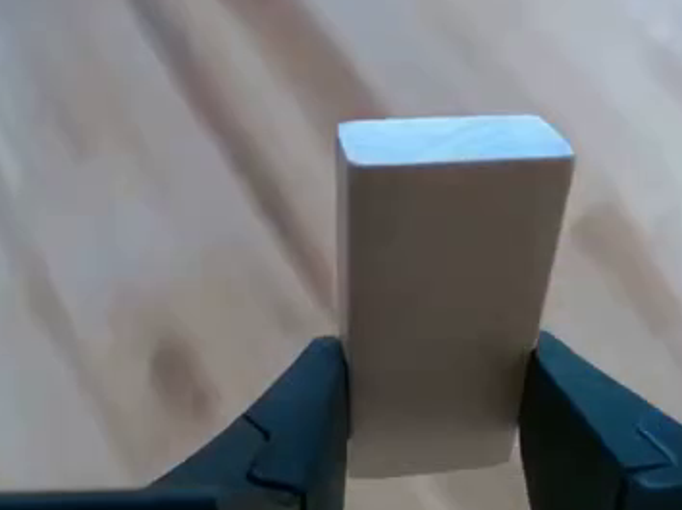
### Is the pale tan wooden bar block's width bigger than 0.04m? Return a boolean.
false

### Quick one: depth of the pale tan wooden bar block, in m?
0.080m

